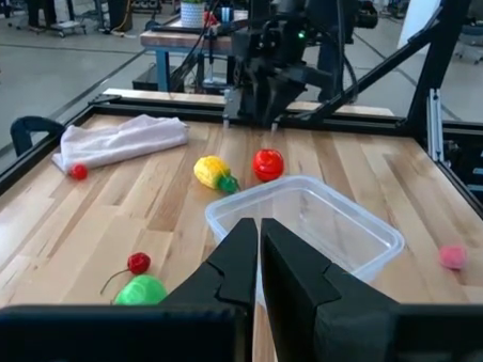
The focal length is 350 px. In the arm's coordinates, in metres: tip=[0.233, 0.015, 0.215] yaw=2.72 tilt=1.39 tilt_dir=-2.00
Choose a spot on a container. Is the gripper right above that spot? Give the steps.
Container: at (356, 240)
Going straight down, the gripper lands: below the picture
Offset right in the picture ≈ 0.148 m
Offset up in the picture ≈ 0.241 m
Picture right, in the arm's axes = (cos(yaw), sin(yaw)) = (cos(2.72), sin(2.72)) = (-0.912, 0.409)
Picture up, in the arm's axes = (-sin(yaw), cos(yaw)) = (-0.409, -0.912)
Move = offset right × picture right + offset up × picture up = 0.148 × (-0.912, 0.409) + 0.241 × (-0.409, -0.912) = (-0.234, -0.159) m
Target = tip + move = (0.233, 0.015) + (-0.234, -0.159) = (-0.001, -0.144) m
Distance to move = √((-0.234)² + (-0.159)²) = 0.283 m
Lined up (within 0.02 m)? 0.283 ≥ 0.02, so no
